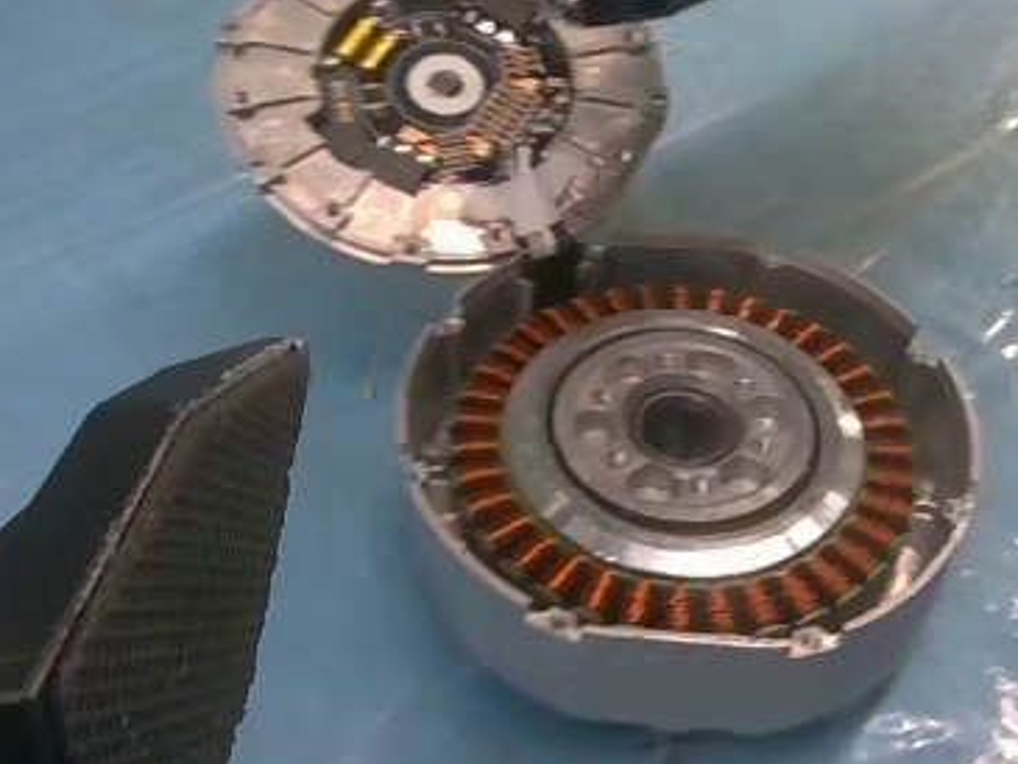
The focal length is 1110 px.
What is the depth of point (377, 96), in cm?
22.7
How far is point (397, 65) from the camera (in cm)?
23.0
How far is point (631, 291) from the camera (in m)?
0.215
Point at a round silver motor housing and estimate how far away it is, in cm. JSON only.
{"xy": [595, 670], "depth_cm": 15.4}
